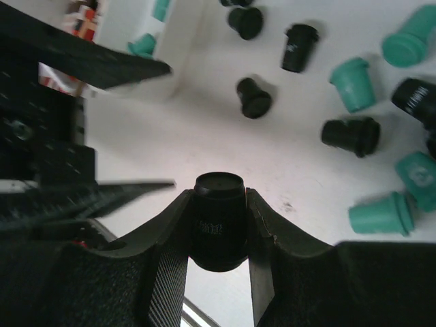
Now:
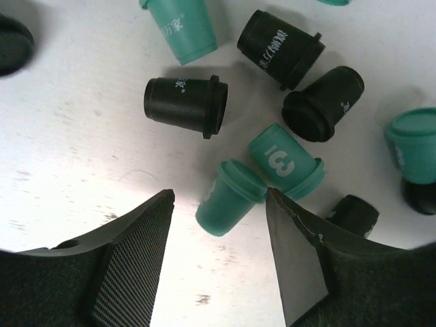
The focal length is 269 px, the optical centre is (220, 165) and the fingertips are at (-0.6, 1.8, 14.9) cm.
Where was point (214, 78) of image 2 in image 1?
[367, 118]
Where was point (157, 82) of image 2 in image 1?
[330, 122]
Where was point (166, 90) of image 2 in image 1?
[335, 126]
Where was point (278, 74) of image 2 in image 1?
[423, 117]
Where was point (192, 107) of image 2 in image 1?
[349, 136]
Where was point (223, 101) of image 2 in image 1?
[375, 133]
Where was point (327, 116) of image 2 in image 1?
out of view
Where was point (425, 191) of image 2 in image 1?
out of view
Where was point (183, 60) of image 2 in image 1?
[351, 111]
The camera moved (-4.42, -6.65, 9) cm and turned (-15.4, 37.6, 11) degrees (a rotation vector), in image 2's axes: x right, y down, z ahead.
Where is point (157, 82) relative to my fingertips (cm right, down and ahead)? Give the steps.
In image 1: (330, 122)
Lens distortion: small
Without the rotation = (330, 122) rotated by (15.4, -37.6, -11) degrees = (129, 39)
Disparity in y = 39 - 82 = -43 px
Pixels from centre = 39 - 165 = -126 px
Depth = (focal length * move down - pixels from centre * move ahead) / disparity = (269 * (-6.65) - (-126) * 9) / (-43) = (-1788.85 - (-1134)) / (-43) = -654.85 / (-43) = 15.2 cm
Right of the camera = (x - centre x) * depth / focal length = (157 - 220) * 15.2 / 269 = -3.6 cm
Down from the camera = (y - centre y) * depth / focal length = (82 - 165) * 15.2 / 269 = -4.7 cm
Offset = (right, down, depth) - fingertips = (-3.6, -4.7, 15.2) - (-0.6, 1.8, 14.9) = (-3.0, -6.5, 0.3) cm
Would closing now pinch that exact spot? no
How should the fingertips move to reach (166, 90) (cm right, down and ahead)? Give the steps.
In image 1: (335, 126)
Lens distortion: small
Without the rotation = (335, 126) rotated by (15.4, -37.6, -11) degrees = (135, 44)
Disparity in y = 44 - 90 = -46 px
Pixels from centre = 44 - 165 = -121 px
Depth = (focal length * move down - pixels from centre * move ahead) / disparity = (269 * (-6.65) - (-121) * 9) / (-46) = (-1788.85 - (-1089)) / (-46) = -699.85 / (-46) = 15.2 cm
Right of the camera = (x - centre x) * depth / focal length = (166 - 220) * 15.2 / 269 = -3.1 cm
Down from the camera = (y - centre y) * depth / focal length = (90 - 165) * 15.2 / 269 = -4.2 cm
Offset = (right, down, depth) - fingertips = (-3.1, -4.2, 15.2) - (-0.6, 1.8, 14.9) = (-2.5, -6.0, 0.3) cm
Would closing now pinch that exact spot? no
